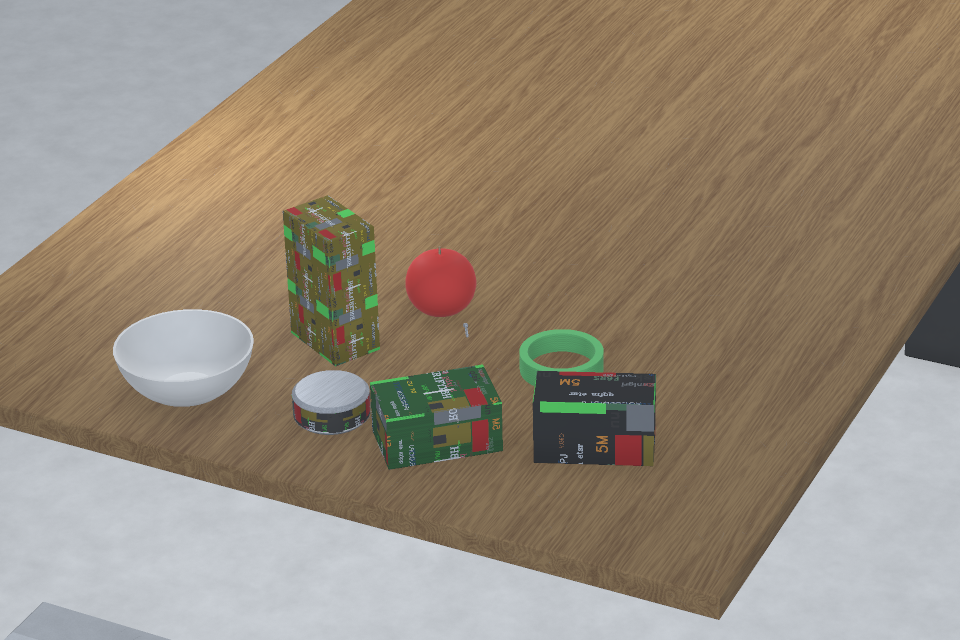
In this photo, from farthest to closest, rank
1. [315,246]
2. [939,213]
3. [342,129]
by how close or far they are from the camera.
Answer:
[342,129], [939,213], [315,246]

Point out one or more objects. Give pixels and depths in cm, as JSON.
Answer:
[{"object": "can", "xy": [331, 402], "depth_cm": 285.5}]

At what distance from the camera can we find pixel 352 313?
2.966 m

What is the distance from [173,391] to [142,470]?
3.802 feet

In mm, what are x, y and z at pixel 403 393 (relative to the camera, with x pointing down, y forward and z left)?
(78, 2813, 82)

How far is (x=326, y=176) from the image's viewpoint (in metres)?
3.386

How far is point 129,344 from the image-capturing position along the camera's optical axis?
2953 millimetres

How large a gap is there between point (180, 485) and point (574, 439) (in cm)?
130.3

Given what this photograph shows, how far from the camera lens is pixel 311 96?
359.0 cm

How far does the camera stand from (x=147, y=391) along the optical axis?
2.878 metres

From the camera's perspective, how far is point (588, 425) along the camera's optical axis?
9.108 feet

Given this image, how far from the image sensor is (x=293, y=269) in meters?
2.993

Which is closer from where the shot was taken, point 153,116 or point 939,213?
point 939,213

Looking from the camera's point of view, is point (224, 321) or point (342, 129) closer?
point (224, 321)

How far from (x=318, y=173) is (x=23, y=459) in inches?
35.44

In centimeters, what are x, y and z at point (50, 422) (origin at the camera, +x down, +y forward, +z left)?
(11.3, 290.8, 47.4)

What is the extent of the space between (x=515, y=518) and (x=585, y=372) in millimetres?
192

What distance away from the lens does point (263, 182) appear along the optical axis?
3.376 meters
